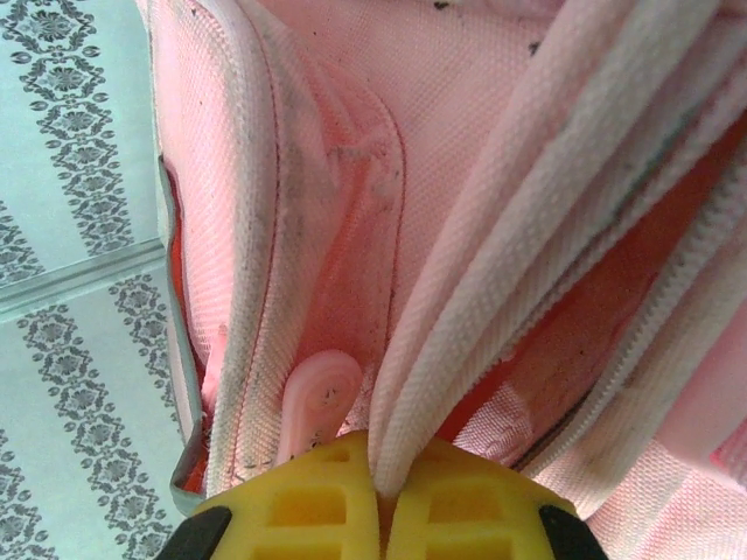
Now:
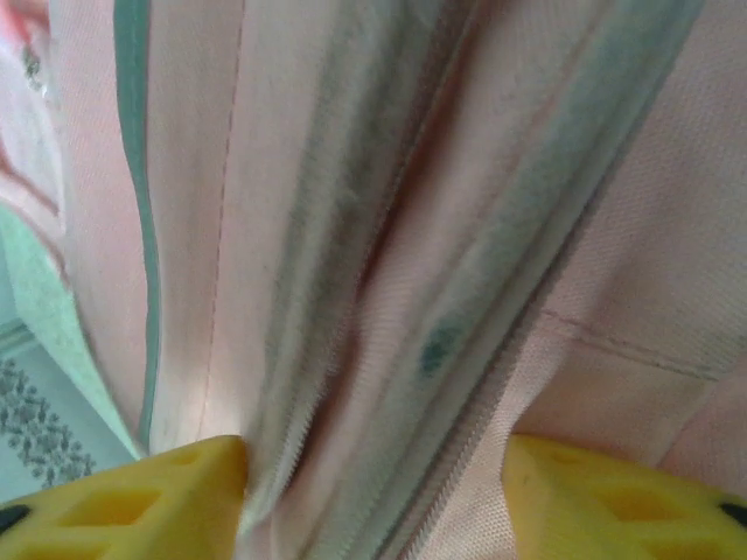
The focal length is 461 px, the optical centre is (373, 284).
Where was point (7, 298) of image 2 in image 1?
[151, 219]
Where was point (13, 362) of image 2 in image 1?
[150, 277]
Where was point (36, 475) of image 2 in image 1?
[158, 385]
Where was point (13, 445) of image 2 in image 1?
[142, 354]
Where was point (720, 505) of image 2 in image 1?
on the gripper
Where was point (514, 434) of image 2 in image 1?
moved
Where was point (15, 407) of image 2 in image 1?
[147, 320]
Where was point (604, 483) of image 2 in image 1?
on the gripper
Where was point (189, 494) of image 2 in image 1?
on the gripper
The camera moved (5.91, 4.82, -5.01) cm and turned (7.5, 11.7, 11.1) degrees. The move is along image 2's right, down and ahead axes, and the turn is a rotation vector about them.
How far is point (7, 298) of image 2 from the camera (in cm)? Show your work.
Match in image 1: (151, 219)
Lens distortion: small
With the camera's turn undone = (151, 219) rotated by (-7.5, -11.7, -11.1) degrees = (18, 334)
Parallax in y = 334 - 298 = 36 px
Pixels from centre = 334 - 284 = 50 px
Depth = (focal length * move down - pixels from centre * move ahead) / parallax = (461 * 4.82 - 50 * (-5.01)) / 36 = (2222.02 - (-250.5)) / 36 = 2472.52 / 36 = 68.7 cm
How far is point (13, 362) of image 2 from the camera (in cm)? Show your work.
Match in image 1: (150, 277)
Lens distortion: small
With the camera's turn undone = (150, 277) rotated by (-7.5, -11.7, -11.1) degrees = (25, 400)
Parallax in y = 400 - 362 = 38 px
Pixels from centre = 400 - 284 = 116 px
Depth = (focal length * move down - pixels from centre * move ahead) / parallax = (461 * 4.82 - 116 * (-5.01)) / 38 = (2222.02 - (-581.16)) / 38 = 2803.18 / 38 = 73.8 cm
